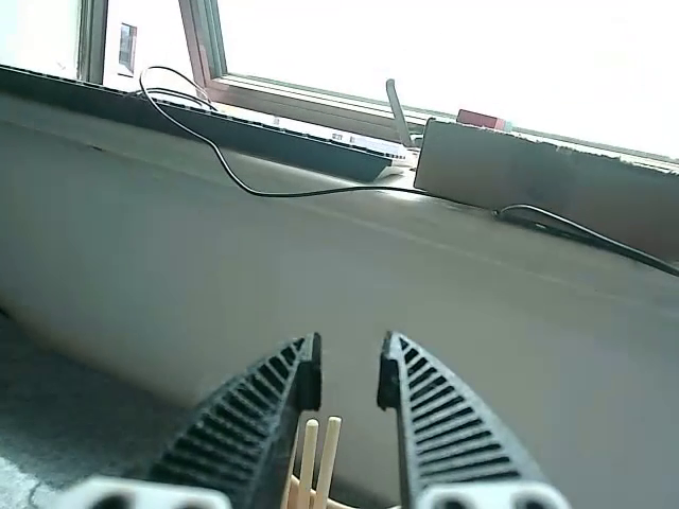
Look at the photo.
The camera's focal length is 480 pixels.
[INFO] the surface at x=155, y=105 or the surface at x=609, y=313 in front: surface at x=609, y=313
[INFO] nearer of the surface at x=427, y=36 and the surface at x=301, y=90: surface at x=427, y=36
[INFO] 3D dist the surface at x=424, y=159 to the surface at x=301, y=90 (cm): 51
